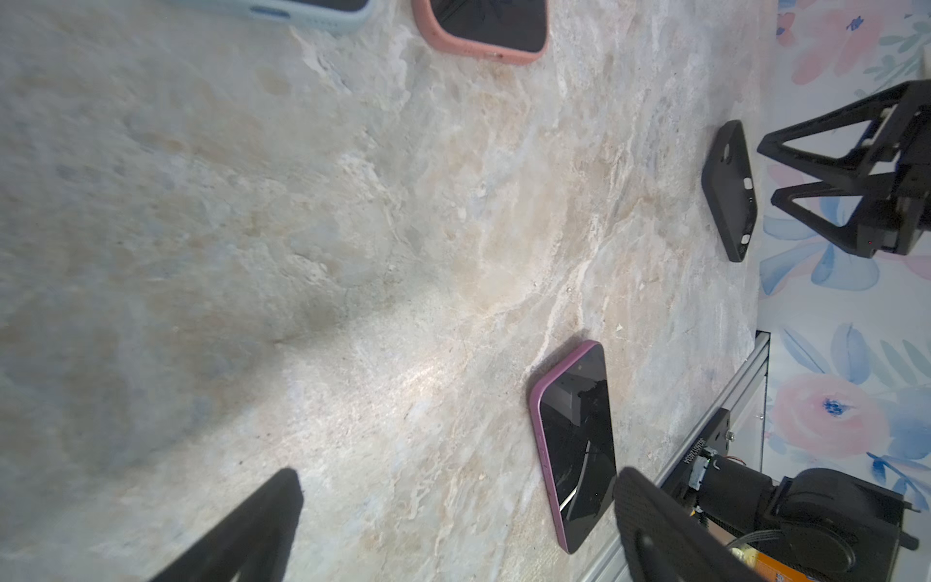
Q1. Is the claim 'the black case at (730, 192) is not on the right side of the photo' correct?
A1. no

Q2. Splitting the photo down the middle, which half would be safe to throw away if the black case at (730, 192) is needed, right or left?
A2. left

